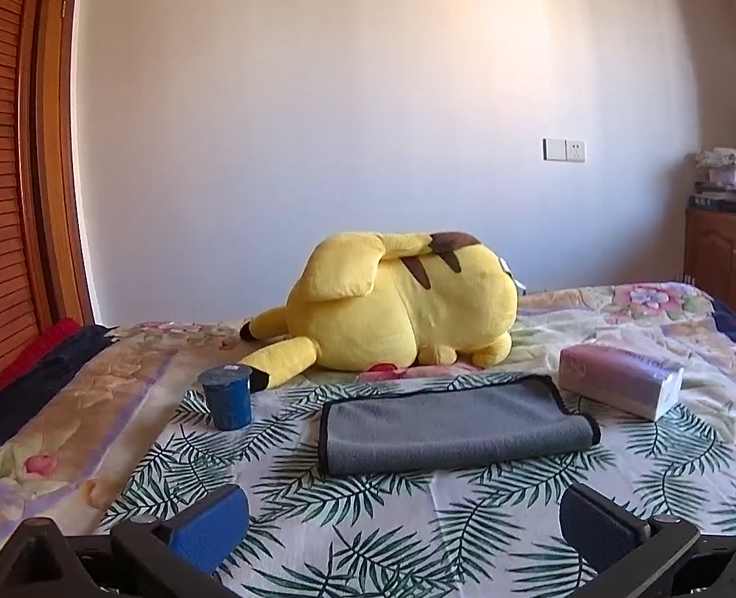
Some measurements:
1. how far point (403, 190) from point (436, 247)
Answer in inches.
40.0 inches
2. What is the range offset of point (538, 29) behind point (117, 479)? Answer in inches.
44.5 inches
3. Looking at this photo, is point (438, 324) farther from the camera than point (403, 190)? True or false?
false
